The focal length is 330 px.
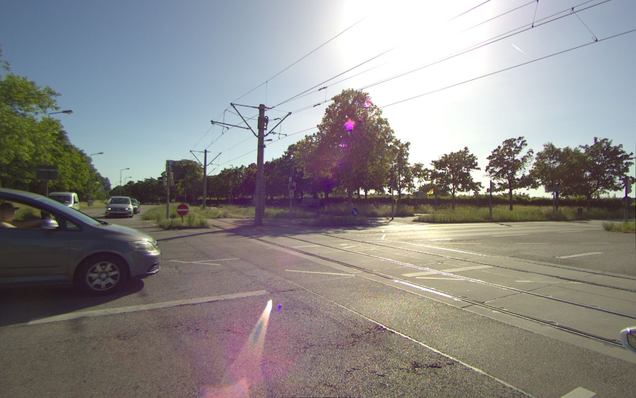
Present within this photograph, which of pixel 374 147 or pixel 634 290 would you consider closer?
pixel 634 290

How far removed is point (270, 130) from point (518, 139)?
42.9 m

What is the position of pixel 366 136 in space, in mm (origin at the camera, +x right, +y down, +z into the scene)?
(4364, -5904, 30859)

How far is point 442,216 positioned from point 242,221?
1536 centimetres

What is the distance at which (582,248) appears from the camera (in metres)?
11.3

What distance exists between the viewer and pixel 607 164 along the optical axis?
5140cm

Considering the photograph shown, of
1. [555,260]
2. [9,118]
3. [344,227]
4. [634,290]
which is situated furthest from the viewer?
[9,118]

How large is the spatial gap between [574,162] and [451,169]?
18.8 m

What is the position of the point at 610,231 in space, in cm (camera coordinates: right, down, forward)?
(1633, 160, 1836)

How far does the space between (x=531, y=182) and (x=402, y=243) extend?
139ft

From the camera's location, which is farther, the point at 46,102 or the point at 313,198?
the point at 313,198

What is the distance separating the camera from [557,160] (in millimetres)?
50980

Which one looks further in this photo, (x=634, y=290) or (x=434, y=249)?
(x=434, y=249)

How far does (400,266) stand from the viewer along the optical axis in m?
7.62

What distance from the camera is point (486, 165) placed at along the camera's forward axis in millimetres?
50182

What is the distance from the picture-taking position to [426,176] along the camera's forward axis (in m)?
51.1

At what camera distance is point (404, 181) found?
5550 centimetres

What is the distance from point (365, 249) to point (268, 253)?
303cm

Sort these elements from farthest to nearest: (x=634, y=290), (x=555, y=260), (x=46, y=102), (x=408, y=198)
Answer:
(x=408, y=198)
(x=46, y=102)
(x=555, y=260)
(x=634, y=290)

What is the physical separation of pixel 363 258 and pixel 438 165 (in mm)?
42374

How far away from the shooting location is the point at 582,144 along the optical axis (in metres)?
55.4

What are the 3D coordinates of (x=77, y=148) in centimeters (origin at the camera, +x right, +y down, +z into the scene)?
(-5435, -1144, 7303)

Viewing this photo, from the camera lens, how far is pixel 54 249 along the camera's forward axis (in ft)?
15.3
